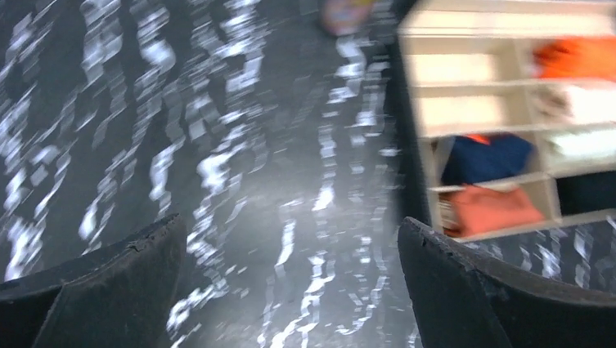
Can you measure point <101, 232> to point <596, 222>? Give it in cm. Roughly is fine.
Measured in 3D, the distance from point <101, 232> to point <596, 222> is 63 cm.
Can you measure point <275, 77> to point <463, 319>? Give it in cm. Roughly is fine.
Measured in 3D, the distance from point <275, 77> to point <463, 319> is 36 cm.
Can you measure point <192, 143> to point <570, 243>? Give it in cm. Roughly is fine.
Measured in 3D, the distance from point <192, 143> to point <570, 243> is 51 cm.
